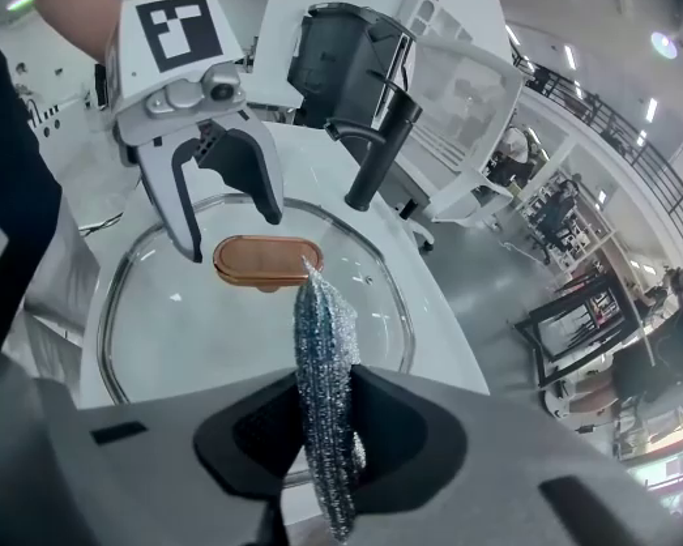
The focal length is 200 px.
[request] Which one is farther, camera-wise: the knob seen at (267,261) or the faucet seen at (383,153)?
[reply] the faucet
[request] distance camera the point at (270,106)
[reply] 670 mm
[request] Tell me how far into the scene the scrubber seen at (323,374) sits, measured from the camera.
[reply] 78 mm
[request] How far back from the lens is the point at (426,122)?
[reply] 615 mm
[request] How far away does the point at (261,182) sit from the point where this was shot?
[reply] 165 mm
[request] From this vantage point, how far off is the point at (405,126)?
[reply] 215 mm
